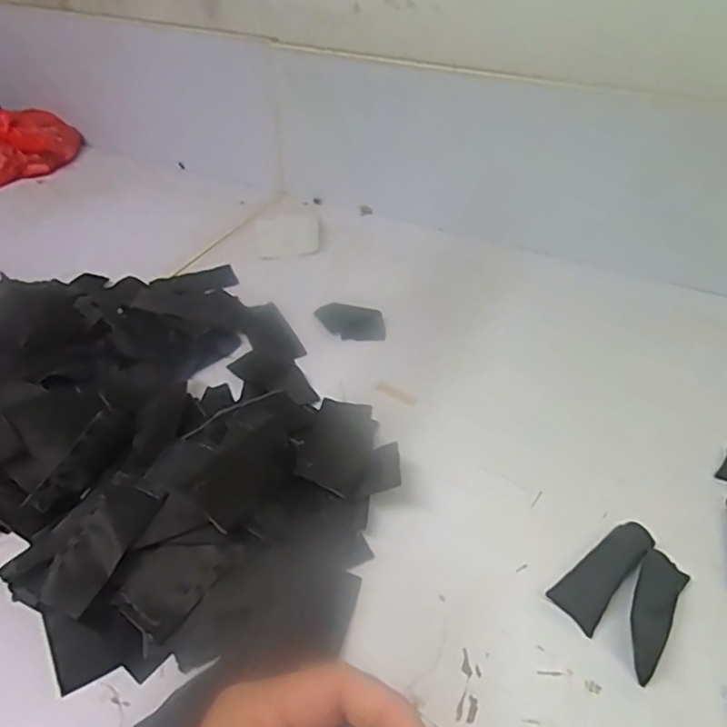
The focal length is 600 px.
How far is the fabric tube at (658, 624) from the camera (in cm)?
47.3
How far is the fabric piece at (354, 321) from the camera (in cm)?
76.5
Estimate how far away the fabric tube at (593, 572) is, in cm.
50.0
